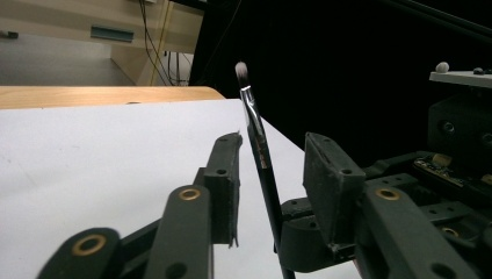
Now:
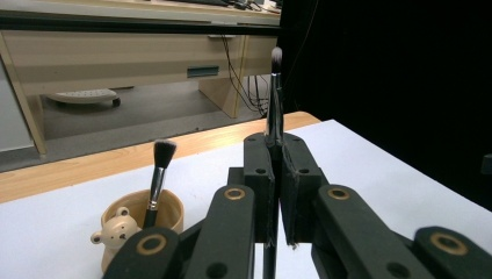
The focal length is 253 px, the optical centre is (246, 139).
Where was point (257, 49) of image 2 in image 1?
[180, 23]
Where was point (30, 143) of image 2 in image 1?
out of view
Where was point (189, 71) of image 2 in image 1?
[94, 30]
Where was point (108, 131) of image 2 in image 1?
out of view
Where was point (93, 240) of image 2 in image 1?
out of view
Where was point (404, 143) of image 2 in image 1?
hidden
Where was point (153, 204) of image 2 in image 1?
out of view
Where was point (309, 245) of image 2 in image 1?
hidden
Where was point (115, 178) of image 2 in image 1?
out of view
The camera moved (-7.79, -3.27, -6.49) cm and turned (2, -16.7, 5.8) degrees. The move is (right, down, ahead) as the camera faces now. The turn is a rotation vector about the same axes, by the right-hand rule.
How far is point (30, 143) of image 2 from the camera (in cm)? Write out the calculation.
Same point in image 1: out of view, so can't triangulate
Depth by eye ≈ 123.2 cm
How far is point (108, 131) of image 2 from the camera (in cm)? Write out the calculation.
Same point in image 1: out of view, so can't triangulate
Depth by eye ≈ 155.3 cm
